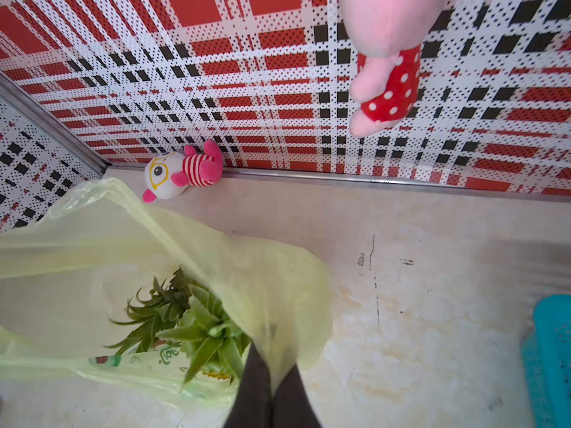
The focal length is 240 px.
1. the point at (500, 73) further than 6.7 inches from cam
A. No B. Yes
B. Yes
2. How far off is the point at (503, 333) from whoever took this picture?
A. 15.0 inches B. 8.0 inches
A. 15.0 inches
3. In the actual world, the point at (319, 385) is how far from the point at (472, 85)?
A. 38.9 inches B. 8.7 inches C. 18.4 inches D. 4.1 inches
C. 18.4 inches
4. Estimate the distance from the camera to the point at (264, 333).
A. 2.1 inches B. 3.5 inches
B. 3.5 inches
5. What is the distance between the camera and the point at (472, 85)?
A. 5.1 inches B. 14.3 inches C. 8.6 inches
B. 14.3 inches
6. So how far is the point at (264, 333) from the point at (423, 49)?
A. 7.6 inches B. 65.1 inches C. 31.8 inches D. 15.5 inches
D. 15.5 inches
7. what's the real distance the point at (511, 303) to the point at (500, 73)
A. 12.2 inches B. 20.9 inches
A. 12.2 inches
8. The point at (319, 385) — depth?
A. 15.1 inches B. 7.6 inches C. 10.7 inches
A. 15.1 inches
